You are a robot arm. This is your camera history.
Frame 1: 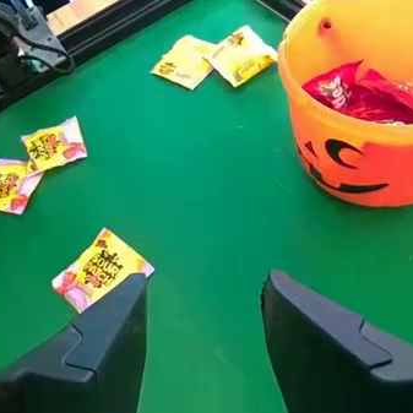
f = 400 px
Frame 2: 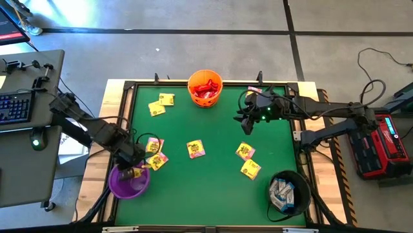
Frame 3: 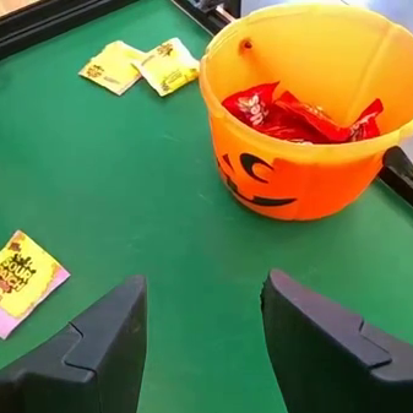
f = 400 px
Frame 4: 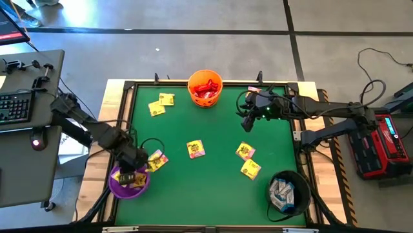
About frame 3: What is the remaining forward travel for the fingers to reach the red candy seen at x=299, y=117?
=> The red candy seen at x=299, y=117 is 0.298 meters ahead.
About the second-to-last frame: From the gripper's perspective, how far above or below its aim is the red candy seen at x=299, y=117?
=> Go 0.015 meters up.
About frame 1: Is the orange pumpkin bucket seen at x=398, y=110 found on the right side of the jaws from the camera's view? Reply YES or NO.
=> YES
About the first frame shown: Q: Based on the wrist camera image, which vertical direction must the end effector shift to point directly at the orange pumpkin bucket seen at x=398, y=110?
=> That's a move up.
